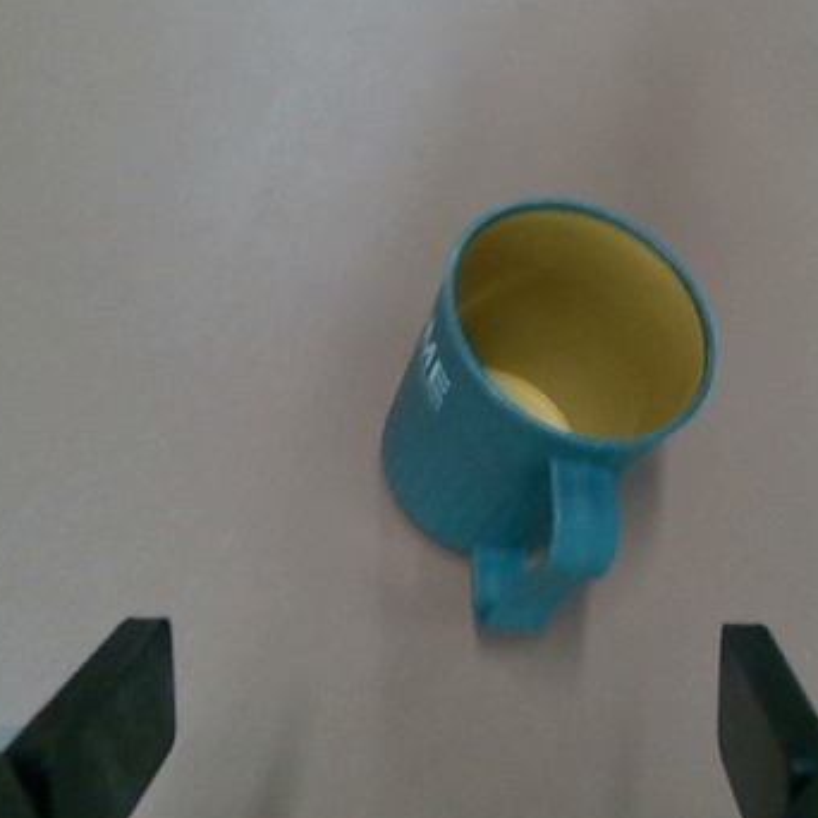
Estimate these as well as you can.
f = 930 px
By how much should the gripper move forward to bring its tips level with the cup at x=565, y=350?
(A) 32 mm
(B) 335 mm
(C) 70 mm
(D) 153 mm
D
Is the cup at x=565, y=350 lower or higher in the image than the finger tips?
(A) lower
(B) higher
B
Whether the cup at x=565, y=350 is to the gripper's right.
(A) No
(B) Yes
B
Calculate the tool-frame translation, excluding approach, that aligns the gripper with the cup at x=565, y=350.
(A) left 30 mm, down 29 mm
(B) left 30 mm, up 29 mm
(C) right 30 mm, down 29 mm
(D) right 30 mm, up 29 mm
D
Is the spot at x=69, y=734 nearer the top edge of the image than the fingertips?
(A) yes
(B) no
B
